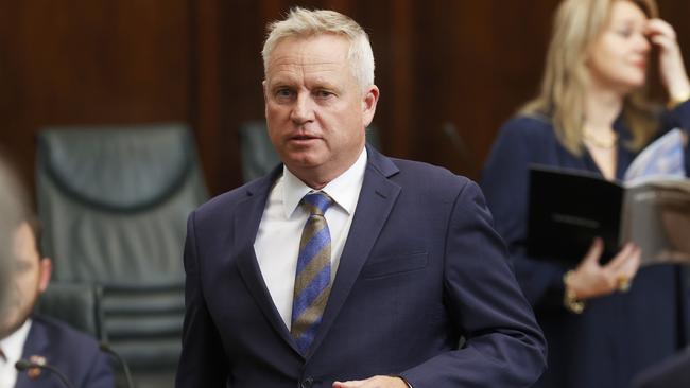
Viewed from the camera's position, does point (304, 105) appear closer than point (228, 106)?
Yes

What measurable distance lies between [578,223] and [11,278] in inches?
189

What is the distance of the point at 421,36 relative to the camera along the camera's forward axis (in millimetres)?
9656

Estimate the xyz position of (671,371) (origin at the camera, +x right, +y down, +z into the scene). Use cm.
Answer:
(20, 11, 155)

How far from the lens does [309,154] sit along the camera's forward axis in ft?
11.6

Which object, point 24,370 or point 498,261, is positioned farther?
point 24,370

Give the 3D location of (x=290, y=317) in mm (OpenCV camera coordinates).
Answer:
(-77, 174, 3559)

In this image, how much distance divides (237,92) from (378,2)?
24.8 inches

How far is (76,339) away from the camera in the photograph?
203 inches

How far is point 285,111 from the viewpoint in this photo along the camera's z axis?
356 centimetres

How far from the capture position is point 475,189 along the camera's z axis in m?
3.65

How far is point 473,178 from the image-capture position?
950 cm

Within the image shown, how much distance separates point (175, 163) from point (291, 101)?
15.0ft

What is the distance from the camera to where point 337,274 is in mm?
3490

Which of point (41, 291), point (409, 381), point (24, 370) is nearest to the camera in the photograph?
point (409, 381)

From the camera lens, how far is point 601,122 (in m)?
6.58

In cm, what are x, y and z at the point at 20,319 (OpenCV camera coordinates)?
(-27, 11, 215)

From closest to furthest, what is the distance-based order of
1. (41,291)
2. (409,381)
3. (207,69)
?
(409,381), (41,291), (207,69)

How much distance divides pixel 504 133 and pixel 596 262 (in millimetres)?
570

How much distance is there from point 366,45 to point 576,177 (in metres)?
2.44

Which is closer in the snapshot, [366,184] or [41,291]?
[366,184]

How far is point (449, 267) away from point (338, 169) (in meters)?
0.24

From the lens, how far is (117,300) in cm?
758
